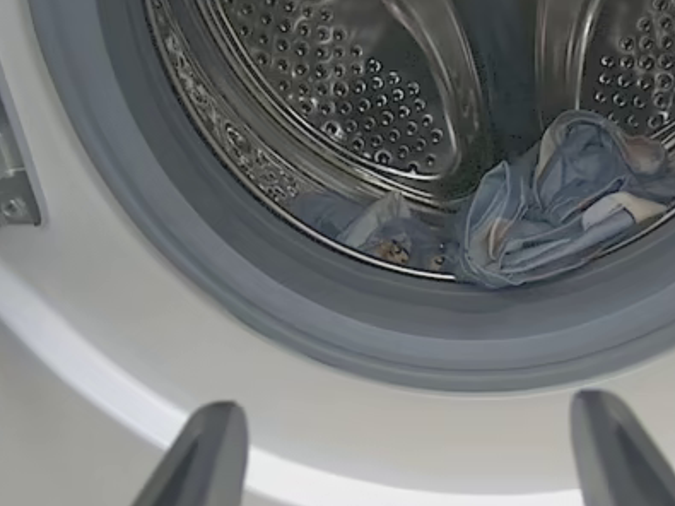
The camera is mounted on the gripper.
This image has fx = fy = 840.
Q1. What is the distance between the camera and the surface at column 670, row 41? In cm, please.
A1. 65.2

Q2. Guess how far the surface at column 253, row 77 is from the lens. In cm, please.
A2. 74.9

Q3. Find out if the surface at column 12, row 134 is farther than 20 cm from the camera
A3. Yes.

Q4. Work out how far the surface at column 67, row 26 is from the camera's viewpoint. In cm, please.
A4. 33.8

